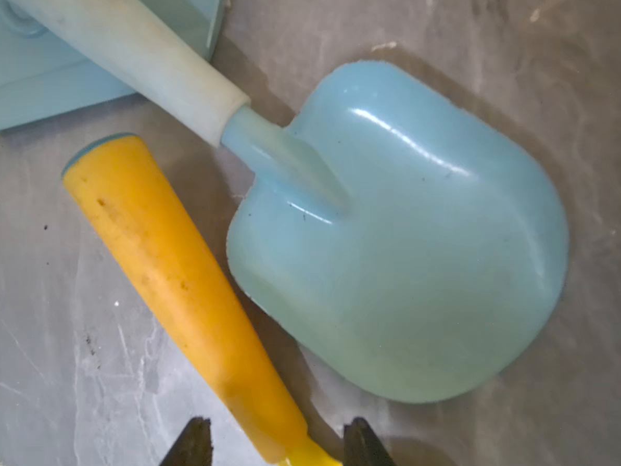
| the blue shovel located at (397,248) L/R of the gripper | right |
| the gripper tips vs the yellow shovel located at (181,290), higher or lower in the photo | lower |
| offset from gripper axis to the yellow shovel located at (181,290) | left 27 mm; up 29 mm |
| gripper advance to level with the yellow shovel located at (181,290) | 23 mm |
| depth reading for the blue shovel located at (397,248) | 106 mm |
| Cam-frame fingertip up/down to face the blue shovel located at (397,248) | up |
